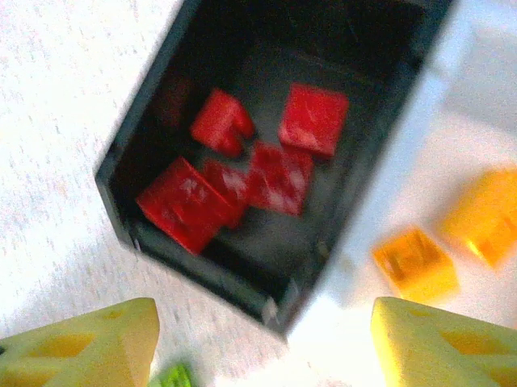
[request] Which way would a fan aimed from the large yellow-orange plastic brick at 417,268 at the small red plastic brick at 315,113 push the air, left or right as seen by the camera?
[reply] left
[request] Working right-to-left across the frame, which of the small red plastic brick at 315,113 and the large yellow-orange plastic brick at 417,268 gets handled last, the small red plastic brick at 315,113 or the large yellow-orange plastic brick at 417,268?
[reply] the small red plastic brick
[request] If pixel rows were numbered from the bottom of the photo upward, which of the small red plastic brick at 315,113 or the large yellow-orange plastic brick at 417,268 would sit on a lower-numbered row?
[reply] the large yellow-orange plastic brick
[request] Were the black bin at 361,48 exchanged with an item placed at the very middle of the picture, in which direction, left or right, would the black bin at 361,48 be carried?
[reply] left
